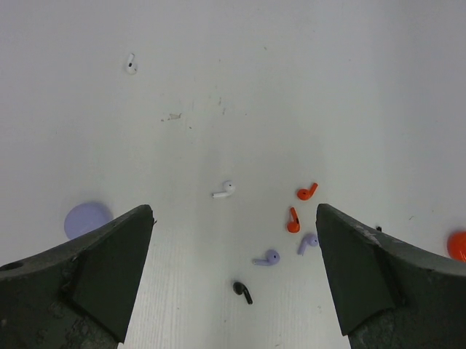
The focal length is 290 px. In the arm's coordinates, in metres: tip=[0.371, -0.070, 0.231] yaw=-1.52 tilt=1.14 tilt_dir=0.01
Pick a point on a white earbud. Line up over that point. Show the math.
White earbud: pixel (228, 187)
Going straight down, the gripper lands at: (219, 233)
Gap right in the picture ≈ 0.012 m
Gap up in the picture ≈ 0.059 m
Picture right, in the arm's axes = (cos(yaw), sin(yaw)) = (cos(-1.52), sin(-1.52)) = (0.051, -0.999)
Picture up, in the arm's axes = (-sin(yaw), cos(yaw)) = (0.999, 0.051)
Move = gap right * picture right + gap up * picture up = 0.012 * (0.051, -0.999) + 0.059 * (0.999, 0.051) = (0.060, -0.009) m
Target = tip + move = (0.371, -0.070) + (0.060, -0.009) = (0.431, -0.079) m
Distance to move = sqrt(0.060^2 + (-0.009)^2) = 0.061 m
Lined up before the move (within 0.02 m)? 0.061 >= 0.02, so no
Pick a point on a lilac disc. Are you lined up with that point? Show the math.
Lilac disc: pixel (88, 216)
Going straight down, the gripper lands at: (219, 233)
Gap right in the picture ≈ -0.153 m
Gap up in the picture ≈ 0.019 m
Picture right, in the arm's axes = (cos(yaw), sin(yaw)) = (cos(-1.52), sin(-1.52)) = (0.051, -0.999)
Picture up, in the arm's axes = (-sin(yaw), cos(yaw)) = (0.999, 0.051)
Move = gap right * picture right + gap up * picture up = -0.153 * (0.051, -0.999) + 0.019 * (0.999, 0.051) = (0.011, 0.154) m
Target = tip + move = (0.371, -0.070) + (0.011, 0.154) = (0.382, 0.084) m
Distance to move = sqrt(0.011^2 + 0.154^2) = 0.154 m
Lined up (within 0.02 m)? 0.154 >= 0.02, so no
